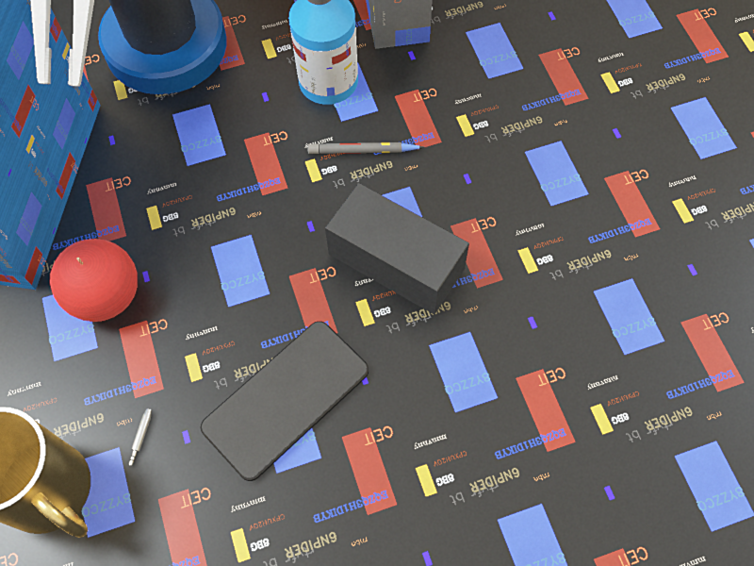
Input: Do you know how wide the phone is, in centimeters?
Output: My estimate is 7.4 cm.
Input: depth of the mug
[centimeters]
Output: Depth: 67.4 cm.
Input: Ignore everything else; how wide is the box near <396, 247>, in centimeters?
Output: I'd put it at 7.8 cm.
